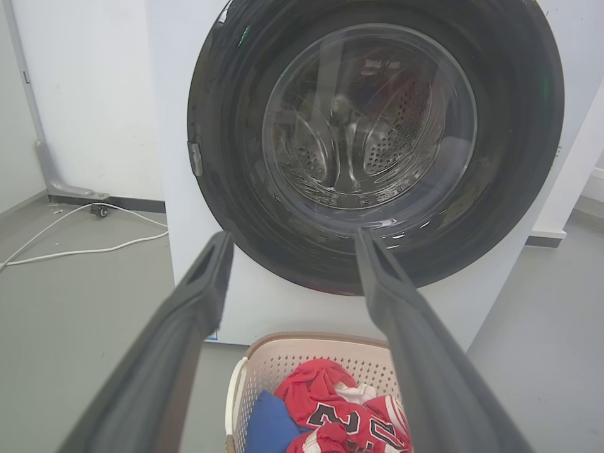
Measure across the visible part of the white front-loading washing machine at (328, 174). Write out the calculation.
Actual size ~ 54.7 cm
Edge pixels: (163, 174), (548, 174)
Size in the image = 548 - 163 = 385 px
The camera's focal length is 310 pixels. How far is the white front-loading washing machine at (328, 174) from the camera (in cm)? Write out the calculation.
Distance from the camera = focal length * actual size / size in the image = 310 * 54.7 / 385 = 44.0 cm
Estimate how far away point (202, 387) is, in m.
0.593
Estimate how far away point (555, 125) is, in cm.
37.8
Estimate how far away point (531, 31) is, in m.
0.333
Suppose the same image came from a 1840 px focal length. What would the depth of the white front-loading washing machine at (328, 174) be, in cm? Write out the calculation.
Distance from the camera = focal length * actual size / size in the image = 1840 * 54.7 / 385 = 261.4 cm
